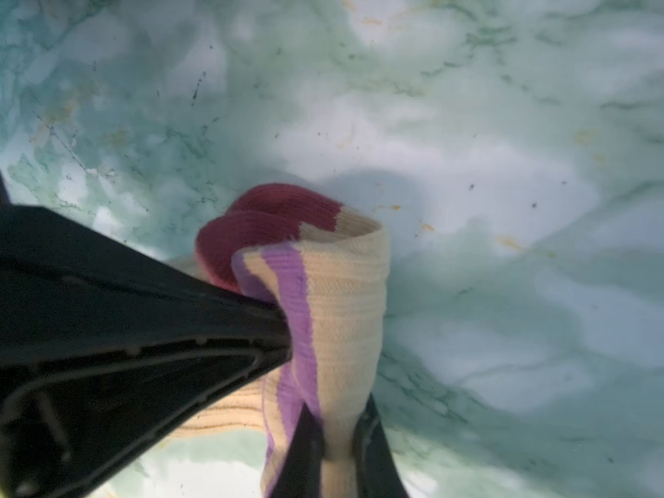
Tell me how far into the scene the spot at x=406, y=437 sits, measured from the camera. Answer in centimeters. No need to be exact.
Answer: I'd say 11cm.
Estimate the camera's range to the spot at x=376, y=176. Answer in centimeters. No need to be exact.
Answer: I'd estimate 10cm.
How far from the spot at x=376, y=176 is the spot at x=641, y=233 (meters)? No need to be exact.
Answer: It comes to 0.07m.
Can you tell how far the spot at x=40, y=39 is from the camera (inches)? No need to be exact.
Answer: Maybe 6in.
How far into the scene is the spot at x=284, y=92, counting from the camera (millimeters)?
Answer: Roughly 107mm.
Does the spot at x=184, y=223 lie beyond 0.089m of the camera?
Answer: Yes
